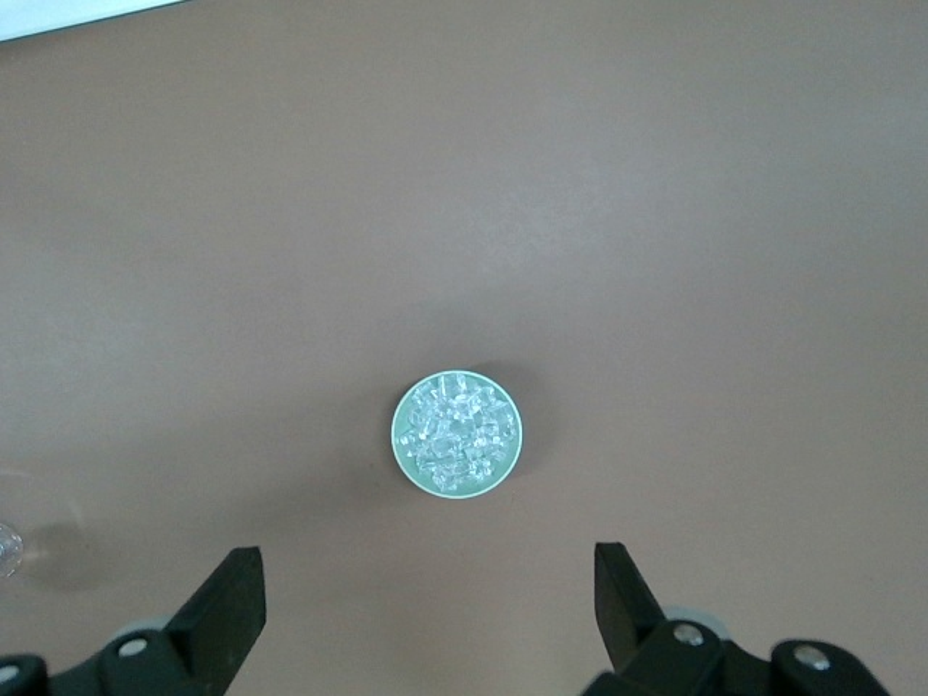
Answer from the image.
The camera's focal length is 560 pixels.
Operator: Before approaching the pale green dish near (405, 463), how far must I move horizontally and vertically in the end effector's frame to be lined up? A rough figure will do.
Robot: 5 cm to the left / 11 cm down
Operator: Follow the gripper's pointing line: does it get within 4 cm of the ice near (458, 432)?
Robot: no
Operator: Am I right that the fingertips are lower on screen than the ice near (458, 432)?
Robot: yes
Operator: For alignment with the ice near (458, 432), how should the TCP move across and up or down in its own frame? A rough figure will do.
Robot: 1 cm to the right / 8 cm down
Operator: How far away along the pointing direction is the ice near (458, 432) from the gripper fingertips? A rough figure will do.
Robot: about 42 cm
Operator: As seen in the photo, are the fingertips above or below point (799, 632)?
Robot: above
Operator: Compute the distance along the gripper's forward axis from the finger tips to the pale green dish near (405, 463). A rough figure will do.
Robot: about 41 cm
